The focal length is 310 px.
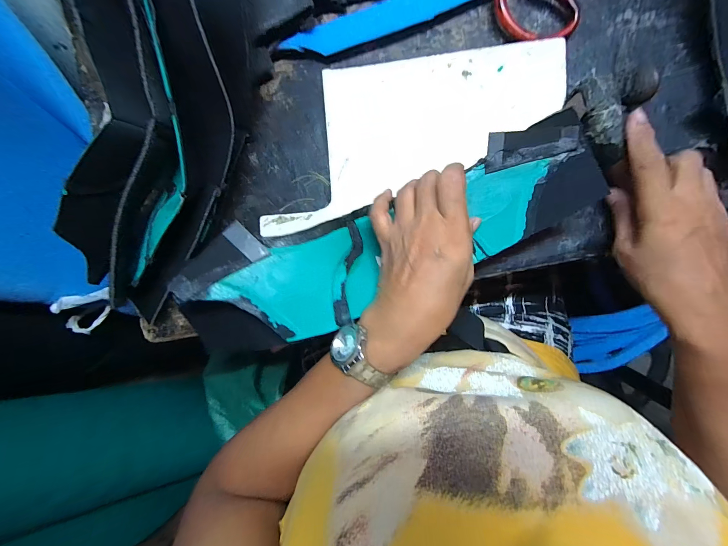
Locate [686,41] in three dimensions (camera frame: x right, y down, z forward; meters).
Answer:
(0.289, -0.207, 0.274)

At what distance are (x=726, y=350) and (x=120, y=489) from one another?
90.7 centimetres

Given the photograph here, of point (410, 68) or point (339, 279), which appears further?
point (410, 68)

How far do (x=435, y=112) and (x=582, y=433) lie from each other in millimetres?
278

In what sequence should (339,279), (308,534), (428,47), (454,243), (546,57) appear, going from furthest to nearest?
(428,47)
(546,57)
(339,279)
(454,243)
(308,534)

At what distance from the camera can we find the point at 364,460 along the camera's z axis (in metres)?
0.174

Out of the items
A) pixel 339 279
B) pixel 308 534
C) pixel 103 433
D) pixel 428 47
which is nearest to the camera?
pixel 308 534

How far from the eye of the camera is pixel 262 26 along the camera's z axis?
0.290m

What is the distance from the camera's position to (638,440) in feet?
0.555

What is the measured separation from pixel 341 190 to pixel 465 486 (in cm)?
25.7

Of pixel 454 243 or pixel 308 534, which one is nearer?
pixel 308 534

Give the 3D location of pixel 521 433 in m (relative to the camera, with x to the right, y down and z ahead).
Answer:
(0.090, 0.092, 0.175)

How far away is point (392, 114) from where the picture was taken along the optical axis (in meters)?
0.299

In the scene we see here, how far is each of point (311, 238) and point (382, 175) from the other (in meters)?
0.114

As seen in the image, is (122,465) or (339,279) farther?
(122,465)

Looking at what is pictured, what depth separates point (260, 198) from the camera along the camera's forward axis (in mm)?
344

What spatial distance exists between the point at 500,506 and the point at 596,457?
5.8cm

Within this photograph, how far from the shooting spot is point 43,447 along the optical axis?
0.524 m

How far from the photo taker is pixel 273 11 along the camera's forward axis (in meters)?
0.288

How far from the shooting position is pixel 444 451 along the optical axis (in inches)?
6.78

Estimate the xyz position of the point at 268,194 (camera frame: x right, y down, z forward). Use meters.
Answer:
(-0.107, -0.088, 0.343)

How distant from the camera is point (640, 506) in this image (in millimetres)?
152

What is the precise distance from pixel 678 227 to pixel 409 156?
0.217 metres
